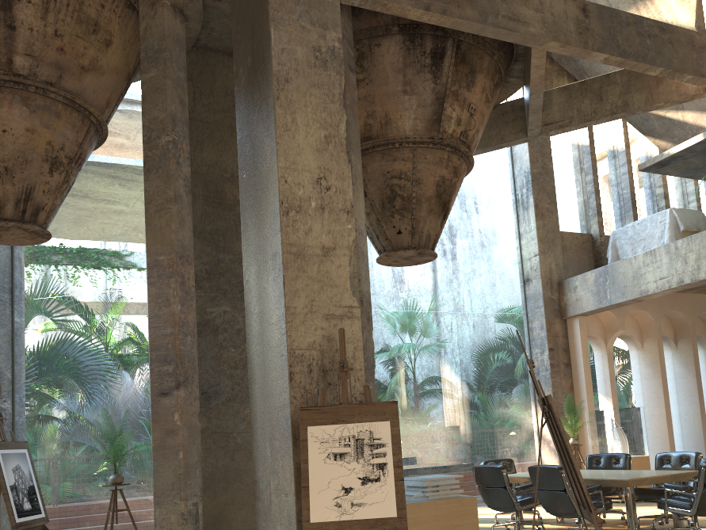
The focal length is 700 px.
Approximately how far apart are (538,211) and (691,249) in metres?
3.39

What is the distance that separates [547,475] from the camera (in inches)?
282

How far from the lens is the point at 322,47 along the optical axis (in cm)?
598

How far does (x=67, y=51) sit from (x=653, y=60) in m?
6.83

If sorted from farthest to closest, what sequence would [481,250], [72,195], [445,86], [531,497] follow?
1. [481,250]
2. [72,195]
3. [445,86]
4. [531,497]

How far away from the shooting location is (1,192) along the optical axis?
23.3 ft

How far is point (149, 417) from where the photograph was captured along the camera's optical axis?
3840 centimetres

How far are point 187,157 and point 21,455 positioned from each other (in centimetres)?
380

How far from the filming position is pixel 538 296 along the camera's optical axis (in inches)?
515

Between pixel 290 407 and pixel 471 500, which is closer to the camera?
pixel 290 407

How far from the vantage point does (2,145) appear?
704 centimetres

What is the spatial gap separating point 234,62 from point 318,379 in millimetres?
3258

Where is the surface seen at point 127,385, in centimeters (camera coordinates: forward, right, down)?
(3959, -1286, 687)

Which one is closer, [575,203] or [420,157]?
[420,157]

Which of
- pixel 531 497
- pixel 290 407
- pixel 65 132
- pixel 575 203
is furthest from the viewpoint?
pixel 575 203

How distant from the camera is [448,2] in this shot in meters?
7.86

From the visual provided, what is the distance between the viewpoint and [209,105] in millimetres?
9331

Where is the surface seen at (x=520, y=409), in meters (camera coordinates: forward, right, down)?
(50.18, 12.34, 10.58)

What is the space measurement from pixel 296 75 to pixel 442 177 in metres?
3.62

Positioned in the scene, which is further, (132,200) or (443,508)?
(132,200)

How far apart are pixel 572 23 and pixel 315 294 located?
5286mm

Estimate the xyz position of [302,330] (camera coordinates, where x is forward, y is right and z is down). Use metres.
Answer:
(5.26, -0.38, 0.50)

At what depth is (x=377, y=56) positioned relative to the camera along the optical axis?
28.3ft
